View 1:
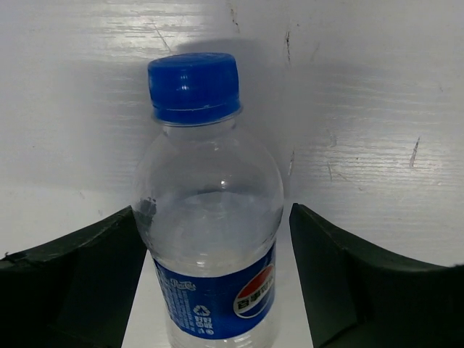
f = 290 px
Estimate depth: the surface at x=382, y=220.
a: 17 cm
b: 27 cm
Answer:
a
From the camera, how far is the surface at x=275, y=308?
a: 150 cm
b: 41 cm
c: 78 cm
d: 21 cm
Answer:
d
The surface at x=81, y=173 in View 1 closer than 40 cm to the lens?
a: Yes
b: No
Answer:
a
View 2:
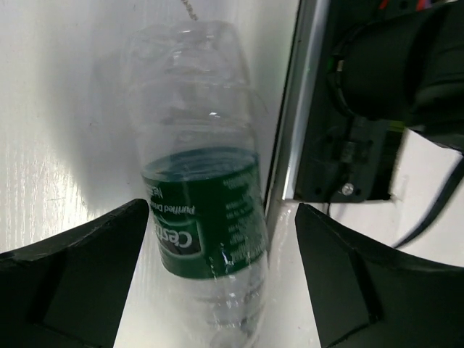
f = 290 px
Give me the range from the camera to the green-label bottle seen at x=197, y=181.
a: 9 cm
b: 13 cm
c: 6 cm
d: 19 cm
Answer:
b
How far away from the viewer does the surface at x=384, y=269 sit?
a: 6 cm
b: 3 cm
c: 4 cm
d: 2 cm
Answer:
a
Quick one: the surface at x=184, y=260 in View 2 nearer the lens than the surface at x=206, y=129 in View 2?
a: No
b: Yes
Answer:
b
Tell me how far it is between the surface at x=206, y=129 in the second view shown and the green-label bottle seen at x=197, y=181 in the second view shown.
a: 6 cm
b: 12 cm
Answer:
a
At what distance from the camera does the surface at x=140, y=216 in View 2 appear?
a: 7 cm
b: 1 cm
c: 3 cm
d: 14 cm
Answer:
d
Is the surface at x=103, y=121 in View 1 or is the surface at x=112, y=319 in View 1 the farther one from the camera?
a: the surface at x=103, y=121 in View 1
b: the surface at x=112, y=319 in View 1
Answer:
a
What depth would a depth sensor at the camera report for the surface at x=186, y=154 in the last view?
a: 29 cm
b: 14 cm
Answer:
b
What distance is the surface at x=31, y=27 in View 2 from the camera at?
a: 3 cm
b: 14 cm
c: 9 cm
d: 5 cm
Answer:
b
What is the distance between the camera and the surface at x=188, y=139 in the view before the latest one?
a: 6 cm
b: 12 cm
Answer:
b
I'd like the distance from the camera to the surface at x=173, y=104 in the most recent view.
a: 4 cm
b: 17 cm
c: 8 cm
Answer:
b
